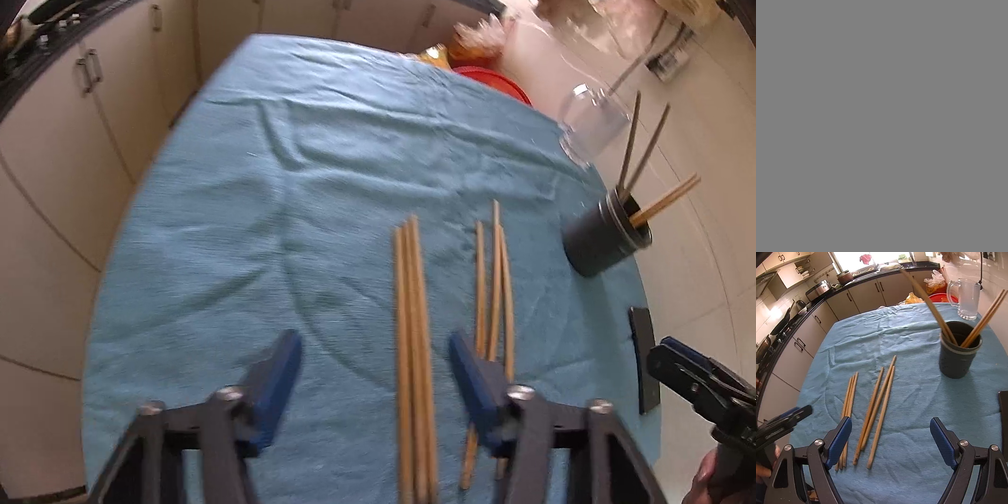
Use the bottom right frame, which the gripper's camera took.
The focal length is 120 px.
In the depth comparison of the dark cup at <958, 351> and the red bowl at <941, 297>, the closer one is the dark cup.
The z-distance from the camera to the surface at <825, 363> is 15 inches.
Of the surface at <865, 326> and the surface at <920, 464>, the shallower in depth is the surface at <920, 464>.
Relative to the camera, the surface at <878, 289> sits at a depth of 43 inches.
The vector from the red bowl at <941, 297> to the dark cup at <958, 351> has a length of 31 inches.
